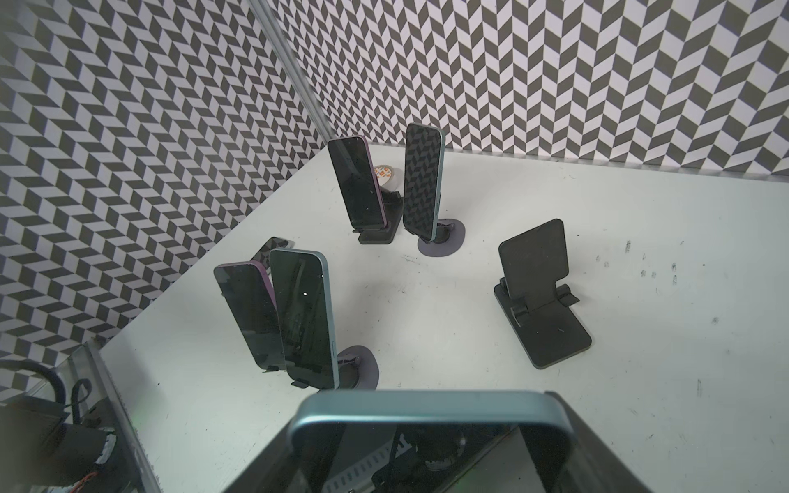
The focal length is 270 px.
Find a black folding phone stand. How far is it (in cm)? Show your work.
Location: (538, 299)
Edges: (522, 233), (554, 363)
Span in pixels = √((554 - 522)² + (363 - 233)²) = 134 px
Actual span ≈ 14.5 cm
Distance = focal length × actual span / span in pixels = 270 × 14.5 / 134 = 29.2 cm
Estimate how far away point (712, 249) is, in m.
0.337
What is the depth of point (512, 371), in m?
0.315
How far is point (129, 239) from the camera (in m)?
0.587
